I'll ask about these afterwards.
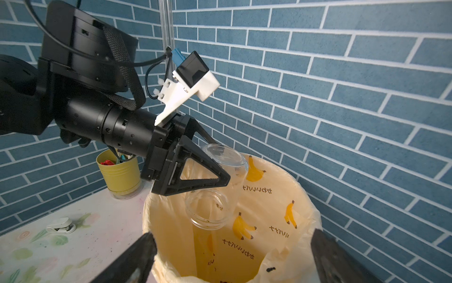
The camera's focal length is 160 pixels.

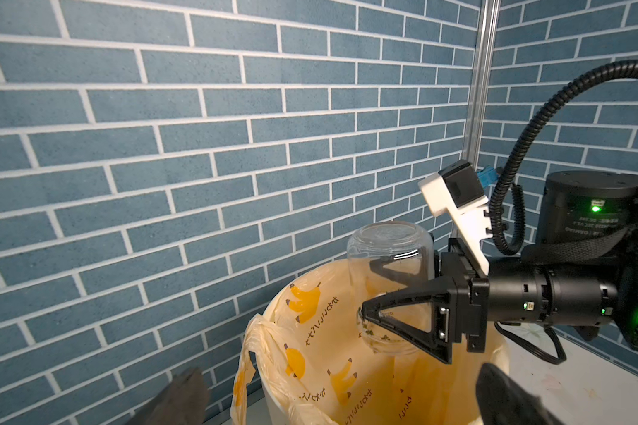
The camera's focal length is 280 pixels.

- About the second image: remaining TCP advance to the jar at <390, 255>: 136 mm
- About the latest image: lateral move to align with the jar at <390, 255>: 44 mm right
